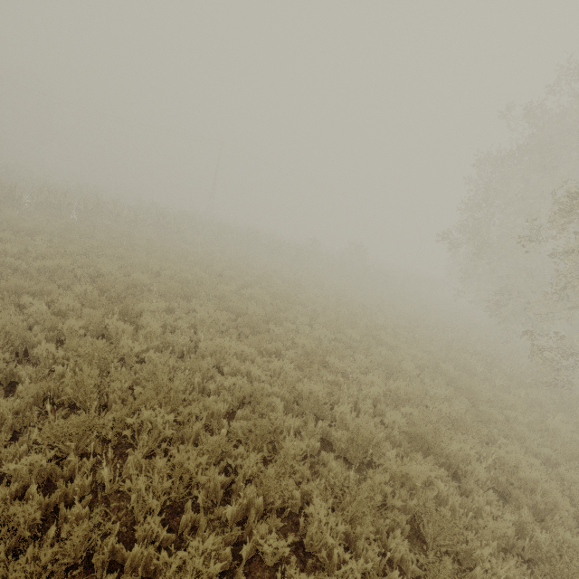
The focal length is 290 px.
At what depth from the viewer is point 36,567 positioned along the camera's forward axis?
244 cm

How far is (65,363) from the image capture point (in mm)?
5008

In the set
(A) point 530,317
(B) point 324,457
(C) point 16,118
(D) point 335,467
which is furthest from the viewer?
(C) point 16,118

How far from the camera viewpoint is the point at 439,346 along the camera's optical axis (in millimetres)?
12164

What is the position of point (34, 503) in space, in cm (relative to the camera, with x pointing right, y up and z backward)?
(-266, -223, -302)

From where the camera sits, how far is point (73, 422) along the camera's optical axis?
358 centimetres

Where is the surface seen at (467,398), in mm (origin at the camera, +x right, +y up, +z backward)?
(5373, -3295, -8750)

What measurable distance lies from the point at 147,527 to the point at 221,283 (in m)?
9.44

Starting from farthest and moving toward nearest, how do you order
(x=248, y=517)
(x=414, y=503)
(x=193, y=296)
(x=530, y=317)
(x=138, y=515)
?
1. (x=530, y=317)
2. (x=193, y=296)
3. (x=414, y=503)
4. (x=248, y=517)
5. (x=138, y=515)

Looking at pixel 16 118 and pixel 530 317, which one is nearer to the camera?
pixel 530 317

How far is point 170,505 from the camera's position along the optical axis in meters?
3.60

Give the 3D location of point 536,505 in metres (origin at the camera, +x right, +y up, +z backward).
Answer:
(4.29, -3.75, -5.04)

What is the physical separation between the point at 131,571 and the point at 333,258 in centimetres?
2648

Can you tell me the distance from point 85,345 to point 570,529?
8.74 m

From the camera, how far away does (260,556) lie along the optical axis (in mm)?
3330

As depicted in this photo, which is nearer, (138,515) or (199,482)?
(138,515)

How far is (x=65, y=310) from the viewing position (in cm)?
688

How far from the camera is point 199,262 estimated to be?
15297mm

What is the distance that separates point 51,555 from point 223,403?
2739 millimetres

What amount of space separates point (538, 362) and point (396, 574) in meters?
10.6

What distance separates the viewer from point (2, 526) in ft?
9.12

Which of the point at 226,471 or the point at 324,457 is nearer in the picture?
the point at 226,471

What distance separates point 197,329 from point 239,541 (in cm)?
573
